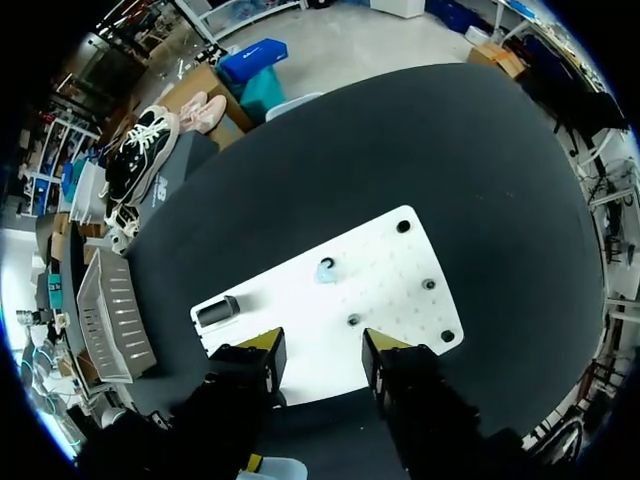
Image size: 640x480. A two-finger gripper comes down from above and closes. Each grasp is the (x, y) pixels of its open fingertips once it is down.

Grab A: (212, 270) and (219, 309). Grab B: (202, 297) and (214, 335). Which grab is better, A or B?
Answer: B

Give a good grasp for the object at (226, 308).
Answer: [[216, 293], [231, 327]]

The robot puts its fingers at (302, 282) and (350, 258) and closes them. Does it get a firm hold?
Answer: Yes

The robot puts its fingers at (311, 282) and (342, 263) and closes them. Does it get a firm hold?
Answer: Yes

